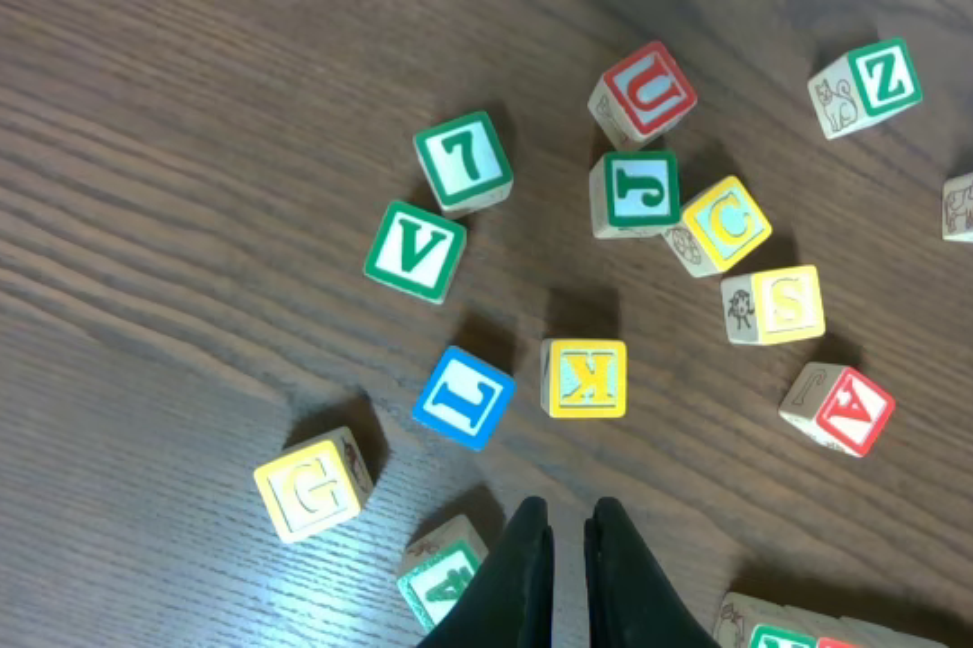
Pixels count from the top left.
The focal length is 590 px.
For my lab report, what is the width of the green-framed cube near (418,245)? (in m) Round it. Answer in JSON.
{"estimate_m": 0.03}
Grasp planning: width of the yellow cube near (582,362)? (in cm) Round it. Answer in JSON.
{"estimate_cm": 3}
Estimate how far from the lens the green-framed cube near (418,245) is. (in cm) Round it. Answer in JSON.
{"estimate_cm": 22}
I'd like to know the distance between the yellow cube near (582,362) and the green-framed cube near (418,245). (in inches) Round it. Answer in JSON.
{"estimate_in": 3}
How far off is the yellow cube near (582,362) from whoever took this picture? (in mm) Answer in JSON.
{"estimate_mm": 227}
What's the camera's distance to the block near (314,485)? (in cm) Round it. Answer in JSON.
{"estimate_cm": 21}
